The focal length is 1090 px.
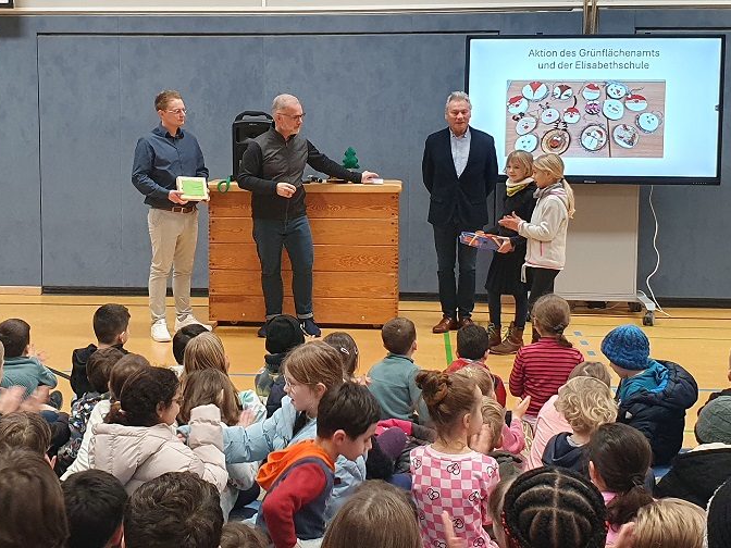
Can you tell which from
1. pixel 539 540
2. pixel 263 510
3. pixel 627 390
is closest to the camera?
pixel 539 540

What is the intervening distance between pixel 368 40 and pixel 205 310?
2.61 metres

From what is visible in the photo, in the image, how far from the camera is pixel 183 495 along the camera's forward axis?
219 centimetres

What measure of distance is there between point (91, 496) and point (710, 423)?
214 centimetres

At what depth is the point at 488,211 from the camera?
9.01m

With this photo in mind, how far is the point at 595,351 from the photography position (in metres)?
7.16

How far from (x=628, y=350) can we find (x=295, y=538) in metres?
2.09

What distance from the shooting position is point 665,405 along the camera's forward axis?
4253mm

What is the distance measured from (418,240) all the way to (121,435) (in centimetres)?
637

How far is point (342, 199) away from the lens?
7801mm

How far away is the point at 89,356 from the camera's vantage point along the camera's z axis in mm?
4552

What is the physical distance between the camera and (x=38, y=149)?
9.37 metres

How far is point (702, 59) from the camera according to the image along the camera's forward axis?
8318mm

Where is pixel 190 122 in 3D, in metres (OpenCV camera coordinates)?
(-1.48, -1.29, 9.27)

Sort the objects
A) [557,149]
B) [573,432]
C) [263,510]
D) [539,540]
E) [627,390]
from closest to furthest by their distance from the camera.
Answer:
[539,540]
[263,510]
[573,432]
[627,390]
[557,149]

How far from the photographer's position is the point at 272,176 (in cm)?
743

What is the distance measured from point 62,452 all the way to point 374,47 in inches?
237

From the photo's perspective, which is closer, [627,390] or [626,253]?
[627,390]

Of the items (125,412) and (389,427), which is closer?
(125,412)

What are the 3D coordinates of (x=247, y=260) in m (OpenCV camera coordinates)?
(-0.85, -0.10, 7.90)

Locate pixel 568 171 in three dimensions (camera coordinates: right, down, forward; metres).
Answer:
(1.58, -0.80, 8.48)

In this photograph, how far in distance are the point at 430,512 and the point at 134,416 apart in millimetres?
881

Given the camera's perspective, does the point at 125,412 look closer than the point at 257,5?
Yes
